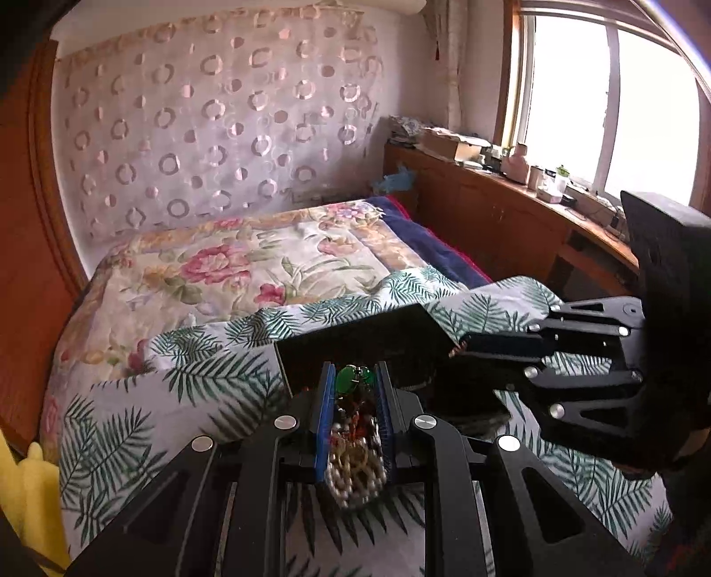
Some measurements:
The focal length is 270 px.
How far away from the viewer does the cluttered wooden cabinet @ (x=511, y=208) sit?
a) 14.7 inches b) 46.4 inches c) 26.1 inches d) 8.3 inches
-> b
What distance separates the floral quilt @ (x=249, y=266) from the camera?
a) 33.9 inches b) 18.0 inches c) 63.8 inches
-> a
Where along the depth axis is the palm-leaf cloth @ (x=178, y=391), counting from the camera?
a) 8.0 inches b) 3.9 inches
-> a
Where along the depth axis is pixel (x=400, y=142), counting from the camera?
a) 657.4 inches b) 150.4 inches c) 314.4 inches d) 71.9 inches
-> d
